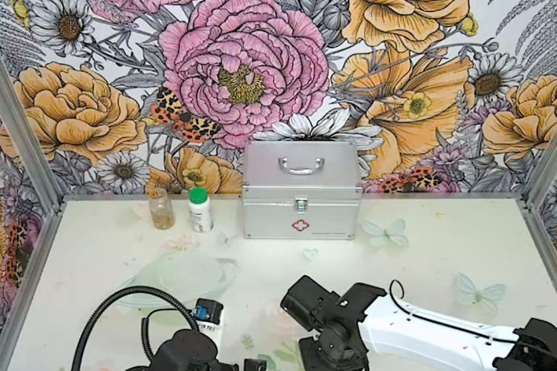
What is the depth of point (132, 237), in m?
1.168
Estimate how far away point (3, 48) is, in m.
0.981
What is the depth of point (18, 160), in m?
1.126
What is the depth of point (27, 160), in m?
1.152
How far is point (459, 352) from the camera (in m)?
0.531
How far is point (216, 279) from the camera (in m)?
1.086
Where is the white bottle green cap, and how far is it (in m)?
(199, 206), 1.119 m
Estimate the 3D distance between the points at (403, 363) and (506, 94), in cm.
60.5
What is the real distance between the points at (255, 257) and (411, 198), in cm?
45.0
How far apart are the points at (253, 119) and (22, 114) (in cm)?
49.6
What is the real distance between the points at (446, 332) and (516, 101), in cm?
73.8
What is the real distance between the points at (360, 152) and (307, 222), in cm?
21.9
